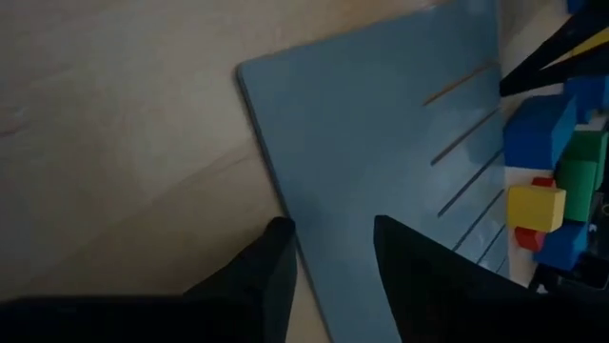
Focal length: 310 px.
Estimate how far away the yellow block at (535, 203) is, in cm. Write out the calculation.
Physical span ≈ 3.4 cm
Endpoints: (533, 229), (537, 186)
Span in the image = √((537 − 533)² + (229 − 186)²) = 43 px
Depth = focal length × physical span ÷ span in the image = 310 × 3.4 ÷ 43 = 24.5 cm
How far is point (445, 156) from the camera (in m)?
0.174
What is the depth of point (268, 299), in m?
0.066
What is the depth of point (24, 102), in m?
0.066
